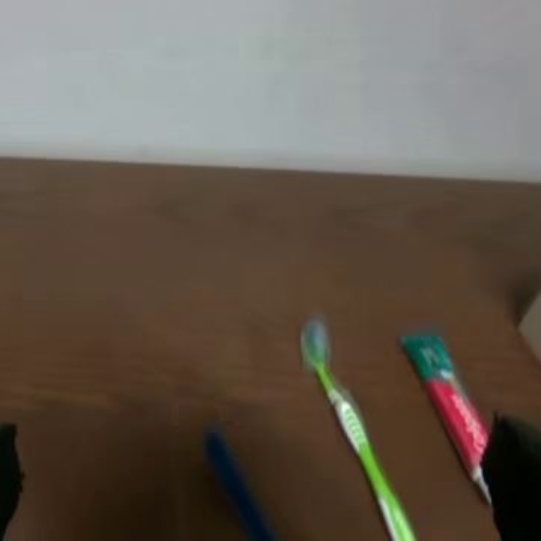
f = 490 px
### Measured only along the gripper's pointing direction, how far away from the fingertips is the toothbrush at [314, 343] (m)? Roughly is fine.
0.24 metres

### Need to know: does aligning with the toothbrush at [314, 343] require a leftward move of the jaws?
no

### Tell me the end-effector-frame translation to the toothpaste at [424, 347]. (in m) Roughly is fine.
right: 0.15 metres / down: 0.16 metres / forward: 0.26 metres

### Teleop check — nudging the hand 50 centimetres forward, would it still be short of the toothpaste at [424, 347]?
no

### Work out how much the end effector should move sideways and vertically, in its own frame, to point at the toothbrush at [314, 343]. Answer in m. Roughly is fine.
right: 0.06 metres / down: 0.14 metres

